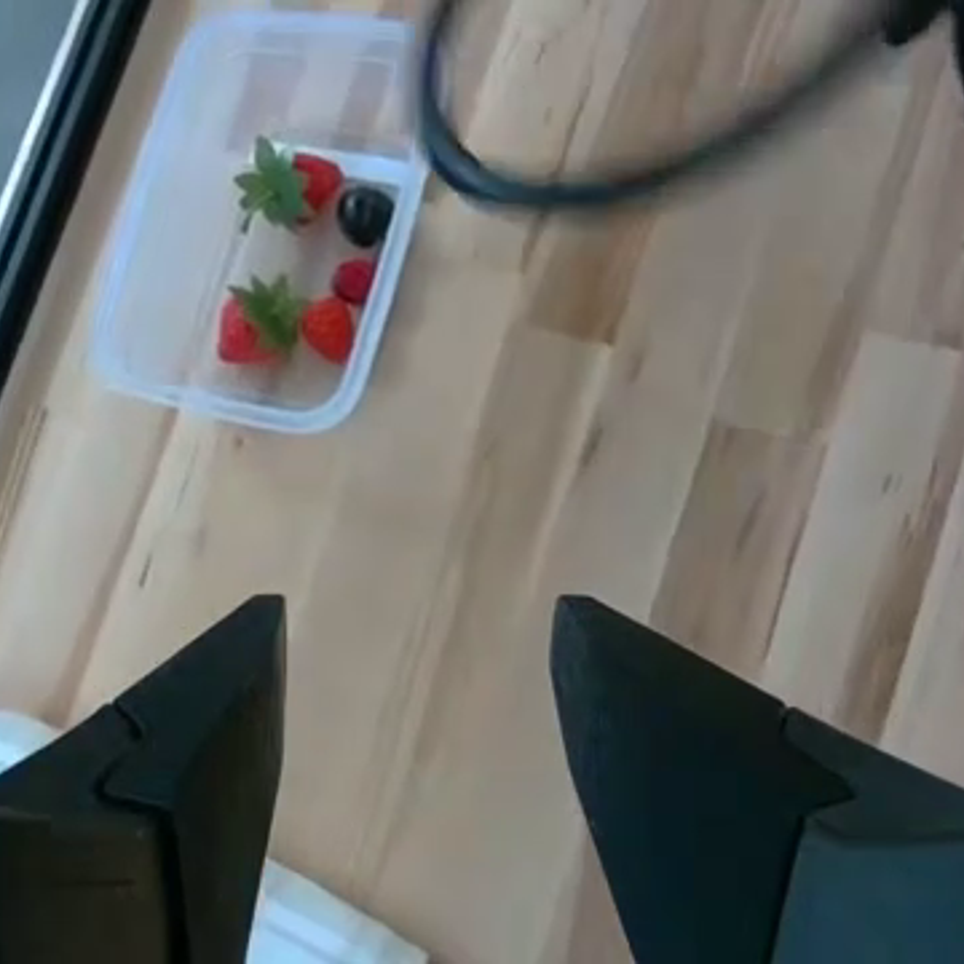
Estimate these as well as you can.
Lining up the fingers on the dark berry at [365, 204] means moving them 0.8 cm left and 4.3 cm up.
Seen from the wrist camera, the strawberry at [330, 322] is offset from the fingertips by 2.3 cm left.
